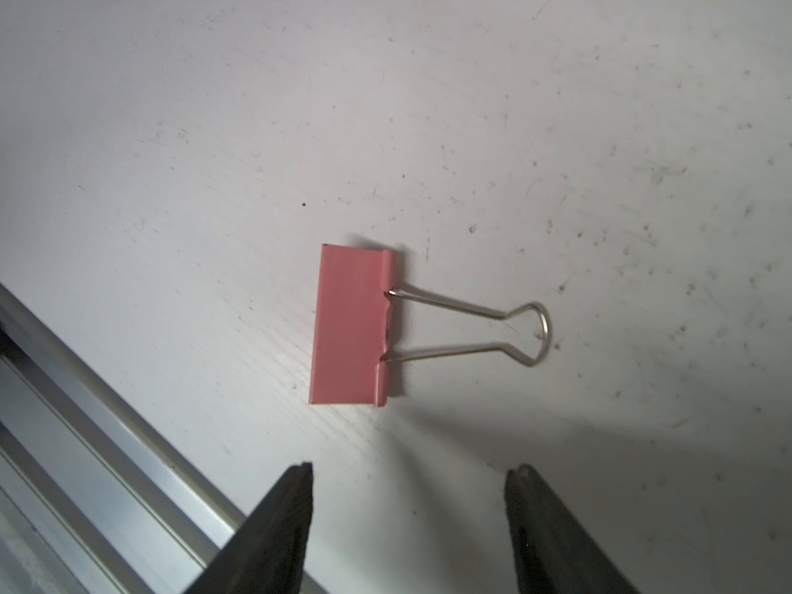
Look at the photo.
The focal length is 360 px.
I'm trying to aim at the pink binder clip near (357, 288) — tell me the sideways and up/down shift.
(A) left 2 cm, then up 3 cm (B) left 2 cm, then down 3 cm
A
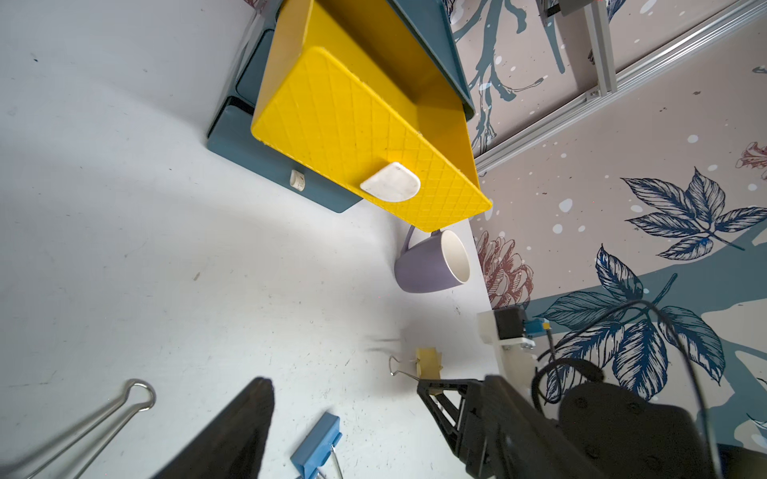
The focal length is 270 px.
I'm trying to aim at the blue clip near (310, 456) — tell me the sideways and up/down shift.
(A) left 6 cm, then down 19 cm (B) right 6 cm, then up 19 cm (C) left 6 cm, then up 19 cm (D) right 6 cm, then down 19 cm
A
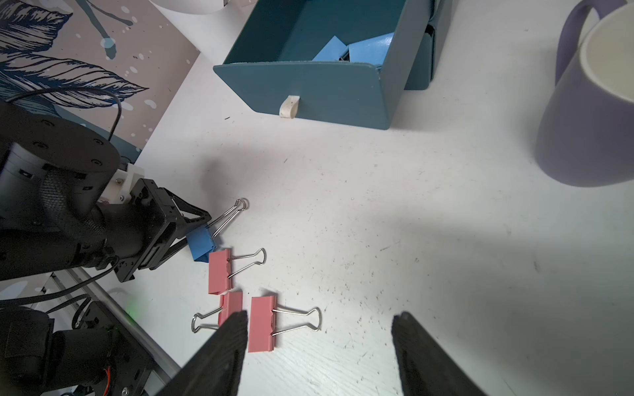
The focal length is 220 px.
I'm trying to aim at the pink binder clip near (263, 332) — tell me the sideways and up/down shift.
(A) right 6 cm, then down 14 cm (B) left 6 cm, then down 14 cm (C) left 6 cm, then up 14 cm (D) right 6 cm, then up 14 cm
B
